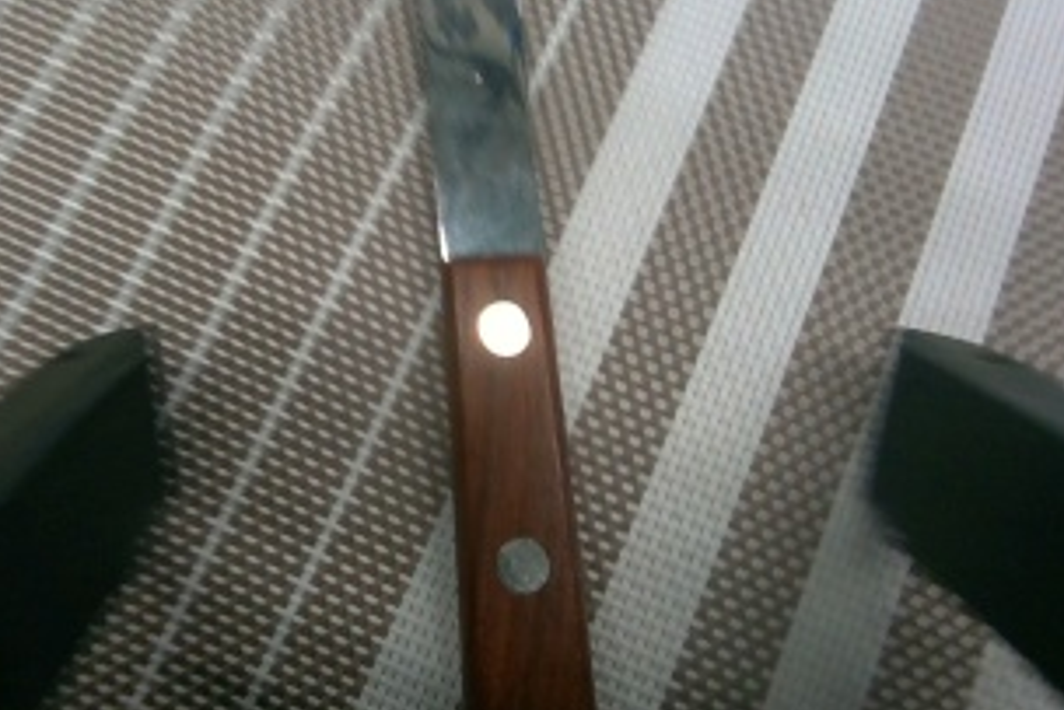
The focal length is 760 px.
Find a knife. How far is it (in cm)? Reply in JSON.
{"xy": [523, 627], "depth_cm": 7.5}
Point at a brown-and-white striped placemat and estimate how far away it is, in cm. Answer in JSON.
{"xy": [64, 106], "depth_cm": 10.7}
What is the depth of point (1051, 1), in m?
0.110
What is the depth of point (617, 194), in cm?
10.4
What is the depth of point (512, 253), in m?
0.093
